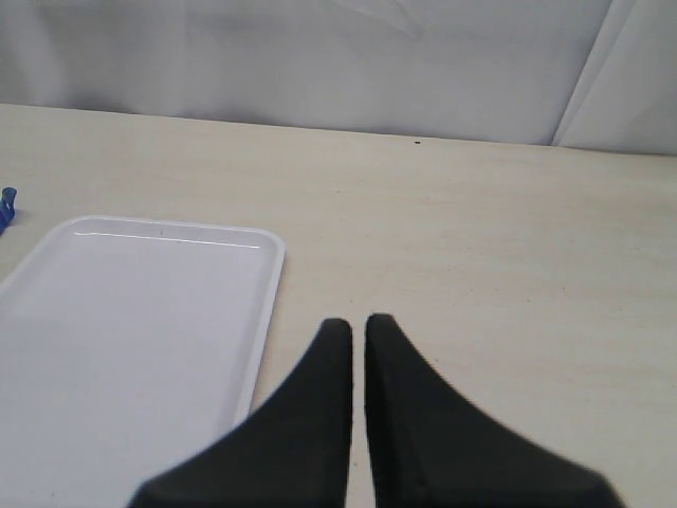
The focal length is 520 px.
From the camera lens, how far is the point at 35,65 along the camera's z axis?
671 mm

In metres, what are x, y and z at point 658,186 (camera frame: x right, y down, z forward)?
(0.368, -0.053, 0.603)

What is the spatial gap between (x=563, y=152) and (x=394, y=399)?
0.656 m

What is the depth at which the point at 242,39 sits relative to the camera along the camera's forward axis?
24.58 inches

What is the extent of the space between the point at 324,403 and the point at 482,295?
0.370 m

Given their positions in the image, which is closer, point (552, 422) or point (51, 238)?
point (552, 422)

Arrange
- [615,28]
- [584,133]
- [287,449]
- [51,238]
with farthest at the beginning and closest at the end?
[584,133]
[615,28]
[51,238]
[287,449]

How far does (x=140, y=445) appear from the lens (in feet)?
1.003

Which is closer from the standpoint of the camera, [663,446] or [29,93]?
[663,446]

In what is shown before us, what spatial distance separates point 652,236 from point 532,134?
0.655 feet

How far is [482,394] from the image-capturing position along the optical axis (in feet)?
1.139

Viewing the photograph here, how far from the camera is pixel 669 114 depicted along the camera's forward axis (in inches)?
24.44

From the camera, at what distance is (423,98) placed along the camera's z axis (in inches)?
25.30

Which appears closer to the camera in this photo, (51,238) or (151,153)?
(51,238)

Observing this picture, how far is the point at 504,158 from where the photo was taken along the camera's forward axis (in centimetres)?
64.0

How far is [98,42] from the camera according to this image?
646mm

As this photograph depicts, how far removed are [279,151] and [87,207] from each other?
220 mm

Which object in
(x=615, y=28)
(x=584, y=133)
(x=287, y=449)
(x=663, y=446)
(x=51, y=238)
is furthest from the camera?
(x=584, y=133)

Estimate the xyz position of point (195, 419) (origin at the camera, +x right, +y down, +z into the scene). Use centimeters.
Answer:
(-8.7, 11.4, 32.1)

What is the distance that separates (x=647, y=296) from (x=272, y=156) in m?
0.402

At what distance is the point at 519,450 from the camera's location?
6.3 cm

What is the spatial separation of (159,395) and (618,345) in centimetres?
32.8

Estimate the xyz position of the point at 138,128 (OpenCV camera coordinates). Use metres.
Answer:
(-0.246, -0.129, 0.648)
